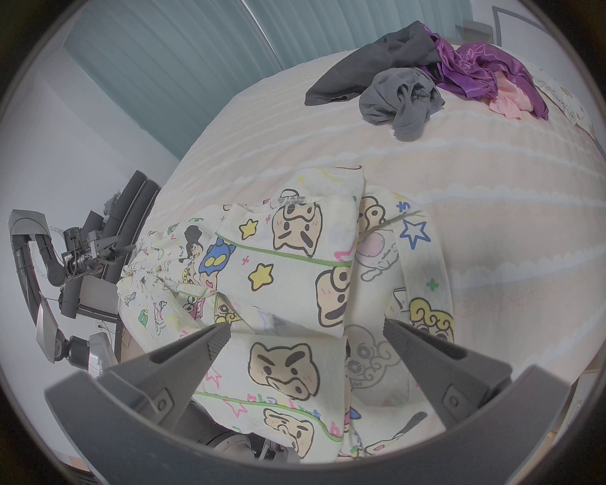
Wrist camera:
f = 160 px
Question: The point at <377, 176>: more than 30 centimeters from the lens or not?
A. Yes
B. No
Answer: B. No

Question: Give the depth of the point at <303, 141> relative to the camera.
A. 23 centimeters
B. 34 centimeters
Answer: A. 23 centimeters

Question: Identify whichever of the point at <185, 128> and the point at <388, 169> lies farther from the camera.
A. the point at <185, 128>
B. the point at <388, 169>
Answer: A. the point at <185, 128>

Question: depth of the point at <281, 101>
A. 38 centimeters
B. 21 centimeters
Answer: A. 38 centimeters

